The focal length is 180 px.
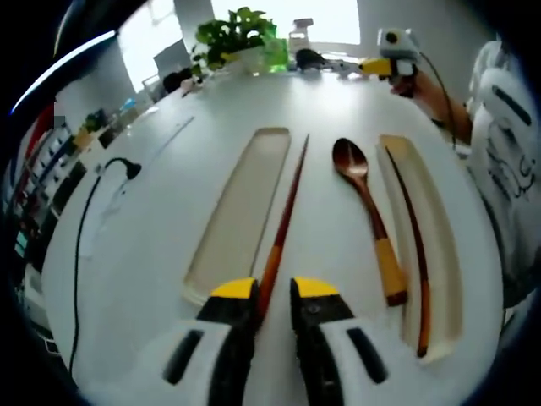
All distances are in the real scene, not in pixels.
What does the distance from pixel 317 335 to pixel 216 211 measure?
0.483 ft

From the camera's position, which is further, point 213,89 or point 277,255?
point 213,89

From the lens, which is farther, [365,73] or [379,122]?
[379,122]

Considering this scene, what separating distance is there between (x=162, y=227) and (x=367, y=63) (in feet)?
1.153

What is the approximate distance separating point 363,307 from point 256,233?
107 mm

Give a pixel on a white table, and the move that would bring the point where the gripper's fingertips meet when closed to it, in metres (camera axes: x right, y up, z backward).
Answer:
[169, 211], offset (-0.125, 0.038, -0.060)

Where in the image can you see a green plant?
[237, 34]

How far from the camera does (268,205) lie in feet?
0.555

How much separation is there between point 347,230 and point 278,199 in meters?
0.072

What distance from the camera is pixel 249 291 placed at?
0.092m

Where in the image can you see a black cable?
(78, 245)

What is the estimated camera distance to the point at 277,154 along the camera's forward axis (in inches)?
8.52

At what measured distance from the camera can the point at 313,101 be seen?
32.3 centimetres

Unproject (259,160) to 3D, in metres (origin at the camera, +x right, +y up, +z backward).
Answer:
(-0.019, 0.051, -0.214)

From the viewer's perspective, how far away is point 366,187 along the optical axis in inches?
6.13

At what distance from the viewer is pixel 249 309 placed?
0.077 meters

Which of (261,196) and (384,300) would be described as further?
(261,196)

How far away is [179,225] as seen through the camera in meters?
0.170

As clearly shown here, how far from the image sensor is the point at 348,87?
38.1 cm

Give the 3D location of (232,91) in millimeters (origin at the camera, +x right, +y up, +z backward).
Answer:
(-138, 346, -471)
